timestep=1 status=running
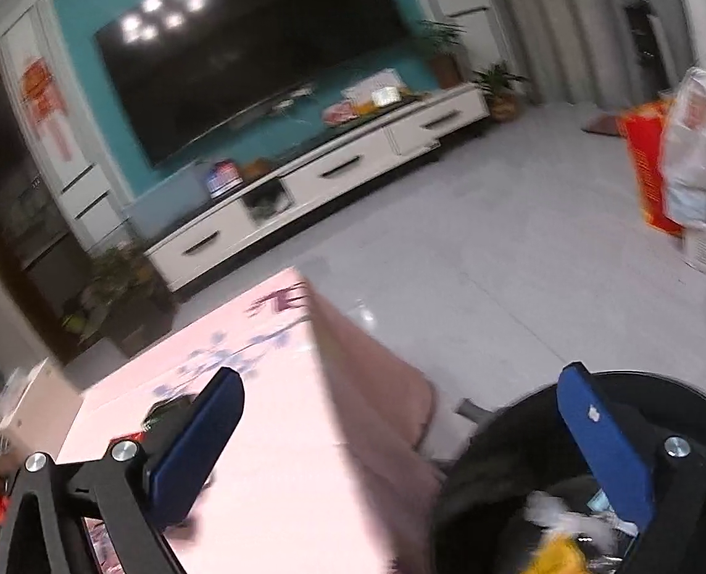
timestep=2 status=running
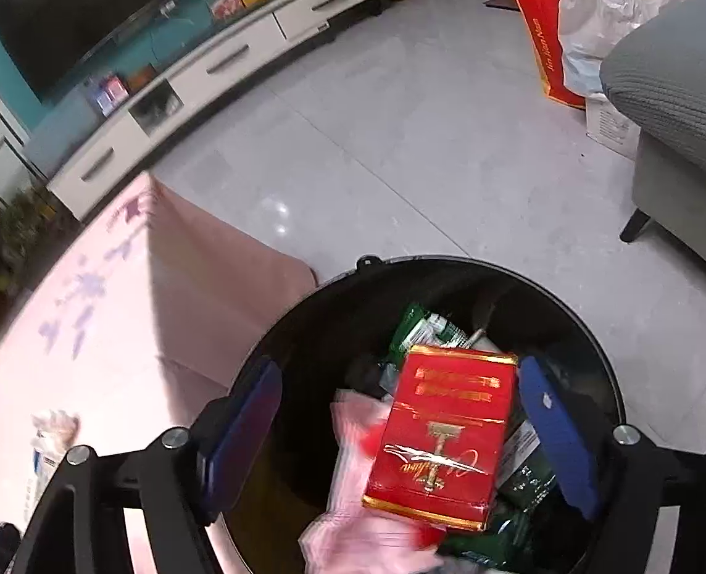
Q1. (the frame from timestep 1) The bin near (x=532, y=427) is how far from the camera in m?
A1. 0.26 m.

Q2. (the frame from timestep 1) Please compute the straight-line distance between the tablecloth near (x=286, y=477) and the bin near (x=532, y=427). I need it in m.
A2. 0.21 m

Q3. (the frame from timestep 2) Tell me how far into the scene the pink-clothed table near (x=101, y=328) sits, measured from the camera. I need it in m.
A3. That's 0.35 m.

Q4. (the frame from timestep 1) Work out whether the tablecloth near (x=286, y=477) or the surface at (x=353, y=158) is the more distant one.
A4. The surface at (x=353, y=158), by depth.

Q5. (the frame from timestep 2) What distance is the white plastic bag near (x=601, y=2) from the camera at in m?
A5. Its depth is about 0.40 m.

